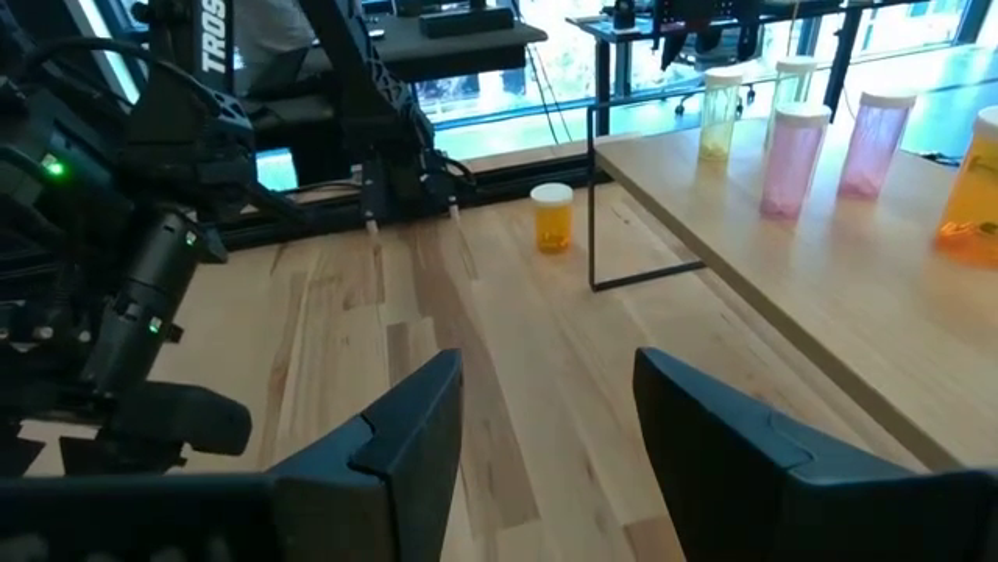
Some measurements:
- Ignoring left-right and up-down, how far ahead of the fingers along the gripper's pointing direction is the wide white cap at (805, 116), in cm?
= 18.1
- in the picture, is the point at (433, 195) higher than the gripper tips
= Yep
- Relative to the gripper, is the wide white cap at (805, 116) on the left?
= Nope
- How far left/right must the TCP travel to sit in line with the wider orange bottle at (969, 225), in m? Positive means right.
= 0.213
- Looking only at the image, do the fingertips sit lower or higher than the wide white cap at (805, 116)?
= Lower
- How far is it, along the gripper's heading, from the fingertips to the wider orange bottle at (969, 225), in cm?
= 14.3
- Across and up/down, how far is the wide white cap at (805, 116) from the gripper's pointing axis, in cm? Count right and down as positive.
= 14.4, -4.5
